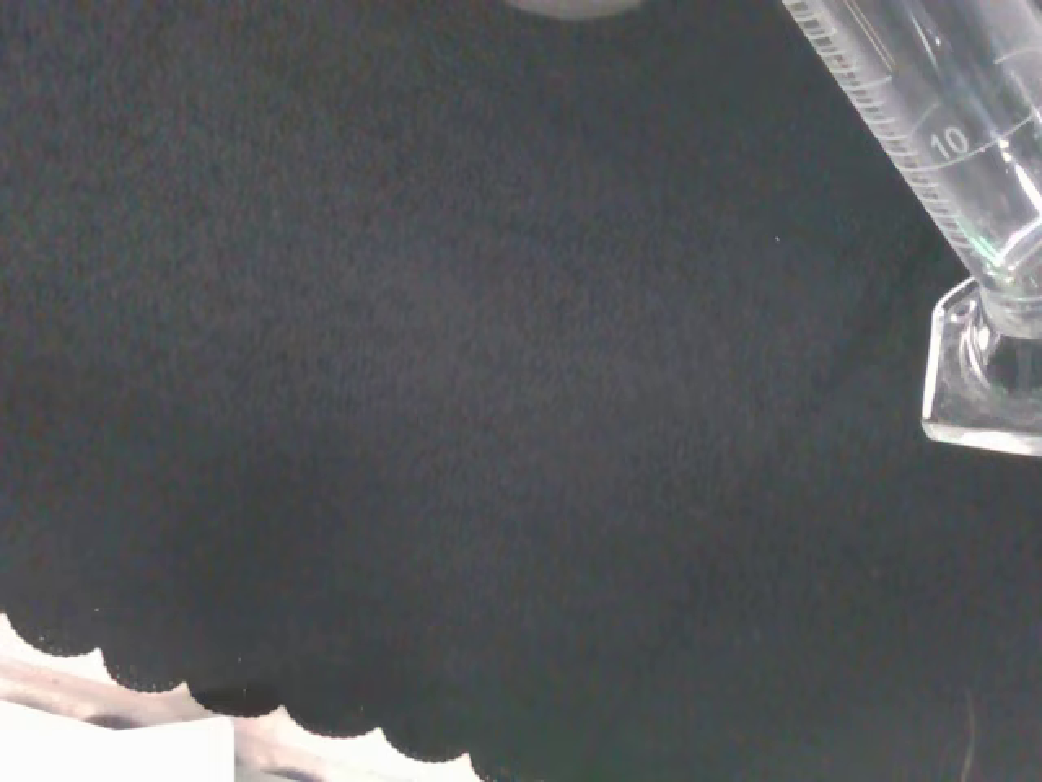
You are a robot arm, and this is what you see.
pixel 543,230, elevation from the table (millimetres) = 0
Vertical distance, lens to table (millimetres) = 289
